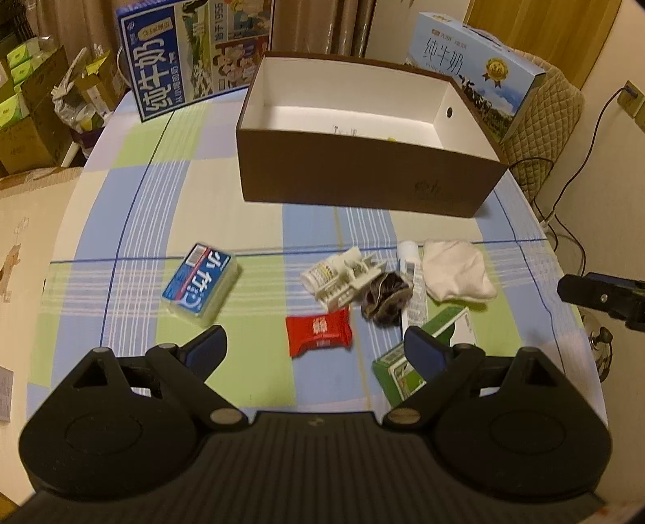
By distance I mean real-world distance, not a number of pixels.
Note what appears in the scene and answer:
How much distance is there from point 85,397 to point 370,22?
5.158 feet

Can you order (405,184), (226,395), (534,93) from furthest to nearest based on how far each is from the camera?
(534,93) > (405,184) > (226,395)

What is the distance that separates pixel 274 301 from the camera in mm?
331

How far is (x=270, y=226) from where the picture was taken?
0.379m

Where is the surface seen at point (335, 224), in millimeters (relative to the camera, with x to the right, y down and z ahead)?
(17, -49, 392)

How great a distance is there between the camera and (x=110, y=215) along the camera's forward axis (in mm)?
353

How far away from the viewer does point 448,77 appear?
17.61 inches

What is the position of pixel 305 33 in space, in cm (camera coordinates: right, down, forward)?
(-7.9, -112.7, 119.1)

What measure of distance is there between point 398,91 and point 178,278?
480mm

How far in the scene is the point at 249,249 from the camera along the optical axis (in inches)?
14.10

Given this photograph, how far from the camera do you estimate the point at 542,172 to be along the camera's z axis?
2.624 feet

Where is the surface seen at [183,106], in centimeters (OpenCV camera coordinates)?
(-26.8, -29.9, 48.6)

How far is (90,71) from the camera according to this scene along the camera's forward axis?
0.650m

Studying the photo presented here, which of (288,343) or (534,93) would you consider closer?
(288,343)

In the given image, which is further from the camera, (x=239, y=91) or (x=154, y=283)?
(x=239, y=91)

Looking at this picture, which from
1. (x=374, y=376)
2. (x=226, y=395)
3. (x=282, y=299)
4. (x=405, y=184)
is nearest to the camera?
(x=226, y=395)

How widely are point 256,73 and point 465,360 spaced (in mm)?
449

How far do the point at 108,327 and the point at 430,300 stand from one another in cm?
38.5

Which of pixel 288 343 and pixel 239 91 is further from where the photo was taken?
pixel 239 91

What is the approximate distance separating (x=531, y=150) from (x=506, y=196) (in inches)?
18.44

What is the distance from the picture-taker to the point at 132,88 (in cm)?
38.7

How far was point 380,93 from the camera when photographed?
490mm

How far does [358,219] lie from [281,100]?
288 mm
